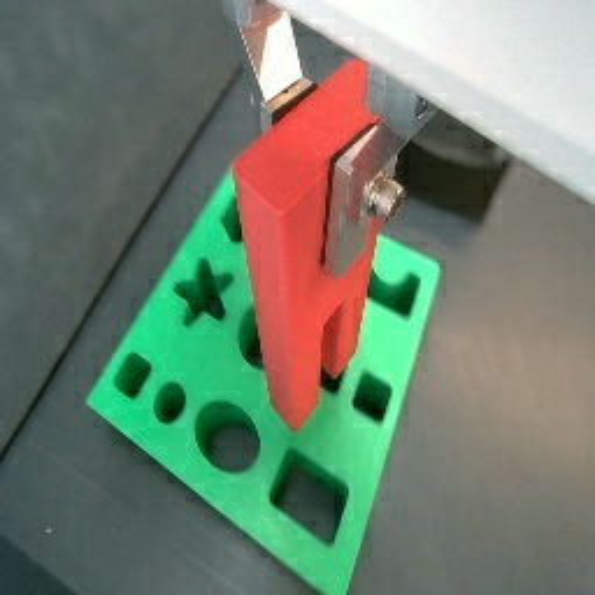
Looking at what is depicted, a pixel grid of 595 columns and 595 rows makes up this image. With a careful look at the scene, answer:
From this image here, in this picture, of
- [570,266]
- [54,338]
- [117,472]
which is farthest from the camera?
[570,266]

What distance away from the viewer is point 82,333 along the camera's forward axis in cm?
37.8

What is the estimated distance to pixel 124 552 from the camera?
297mm

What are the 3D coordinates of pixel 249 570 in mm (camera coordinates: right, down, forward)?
(-32, 162, 289)

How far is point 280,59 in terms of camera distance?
0.130m

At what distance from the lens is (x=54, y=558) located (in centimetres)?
29.7

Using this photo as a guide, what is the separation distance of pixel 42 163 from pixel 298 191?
35.4 cm

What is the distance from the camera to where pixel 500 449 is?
1.042 ft

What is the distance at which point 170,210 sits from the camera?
1.441 feet

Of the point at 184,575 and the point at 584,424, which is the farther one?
the point at 584,424

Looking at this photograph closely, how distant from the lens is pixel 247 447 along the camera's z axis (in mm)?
325

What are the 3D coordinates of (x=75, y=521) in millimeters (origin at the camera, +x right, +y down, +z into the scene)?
(-184, 142, 308)

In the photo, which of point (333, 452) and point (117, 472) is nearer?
point (333, 452)

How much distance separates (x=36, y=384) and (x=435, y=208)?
0.446 m

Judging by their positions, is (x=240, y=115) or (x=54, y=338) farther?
(x=240, y=115)

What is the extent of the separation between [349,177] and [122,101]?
15.64 inches

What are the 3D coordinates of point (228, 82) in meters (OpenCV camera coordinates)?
(-0.091, -0.241, 0.535)

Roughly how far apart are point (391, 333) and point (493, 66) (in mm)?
258

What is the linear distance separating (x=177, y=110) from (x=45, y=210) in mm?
194

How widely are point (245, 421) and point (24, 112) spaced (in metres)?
0.309

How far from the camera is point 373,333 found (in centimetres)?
31.2

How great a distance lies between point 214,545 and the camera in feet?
0.973

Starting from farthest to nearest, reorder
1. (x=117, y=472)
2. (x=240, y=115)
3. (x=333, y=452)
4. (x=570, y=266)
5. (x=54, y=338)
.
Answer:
(x=240, y=115)
(x=570, y=266)
(x=54, y=338)
(x=117, y=472)
(x=333, y=452)
